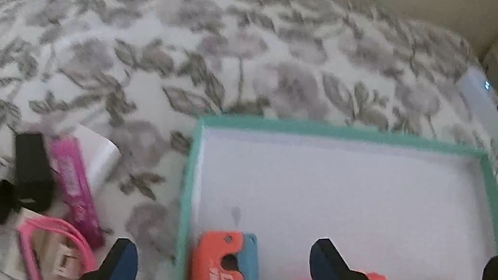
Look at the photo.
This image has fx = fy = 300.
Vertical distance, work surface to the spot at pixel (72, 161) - 44 mm.
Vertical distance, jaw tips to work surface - 80 mm.
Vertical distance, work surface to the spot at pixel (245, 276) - 23 mm.
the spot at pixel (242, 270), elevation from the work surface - 23 mm.
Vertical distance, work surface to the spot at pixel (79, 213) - 23 mm.
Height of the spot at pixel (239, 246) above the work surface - 24 mm.
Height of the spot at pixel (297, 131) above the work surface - 22 mm.
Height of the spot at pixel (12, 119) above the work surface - 0 mm.
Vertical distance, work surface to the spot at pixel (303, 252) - 0 mm.
